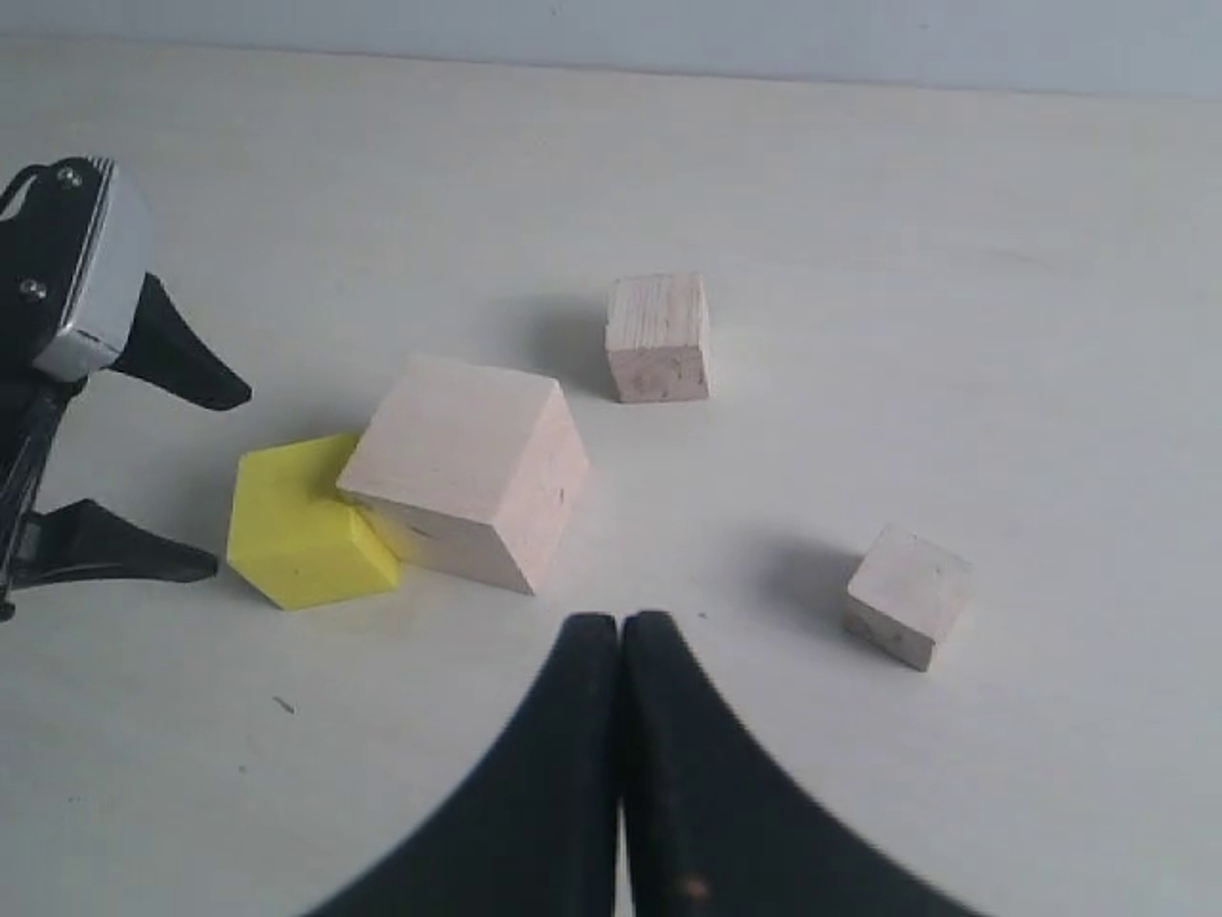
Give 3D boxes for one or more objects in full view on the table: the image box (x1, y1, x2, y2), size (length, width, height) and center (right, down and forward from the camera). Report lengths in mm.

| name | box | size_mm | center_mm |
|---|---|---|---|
| small pale wooden block | [844, 525, 972, 671] | [43, 41, 41] | [127, 63, 408] |
| small pale wooden block | [340, 357, 590, 594] | [82, 80, 80] | [-65, 12, 459] |
| yellow block | [227, 434, 399, 609] | [65, 63, 60] | [-143, 35, 474] |
| small pale wooden block | [605, 273, 710, 403] | [52, 49, 49] | [29, -61, 503] |

